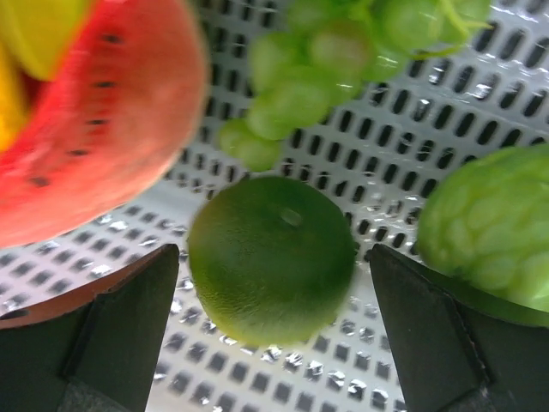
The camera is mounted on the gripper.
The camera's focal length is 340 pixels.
**Question:** Which edge of the photo, left or right, is the bumpy green fruit at (485, 223) farther from?
A) left
B) right
**Answer:** A

**Question:** Moving a pointer rightward across the image, is the bumpy green fruit at (485, 223) reached after the green lime?
A) yes
B) no
**Answer:** A

